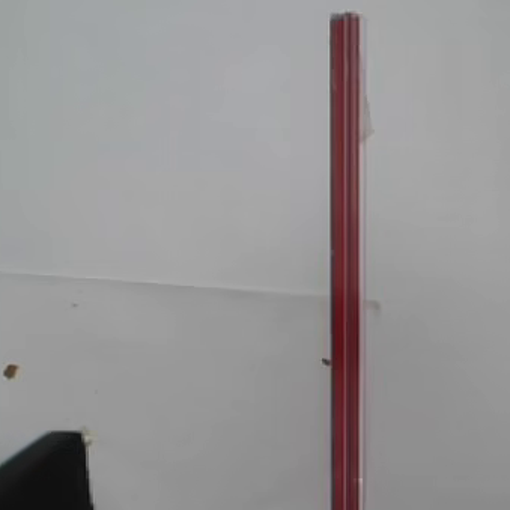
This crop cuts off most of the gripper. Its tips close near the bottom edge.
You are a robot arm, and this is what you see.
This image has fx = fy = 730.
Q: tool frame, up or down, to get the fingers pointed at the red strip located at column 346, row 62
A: Go up.
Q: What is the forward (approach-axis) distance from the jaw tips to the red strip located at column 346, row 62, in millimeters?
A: That'd be 173 millimeters.
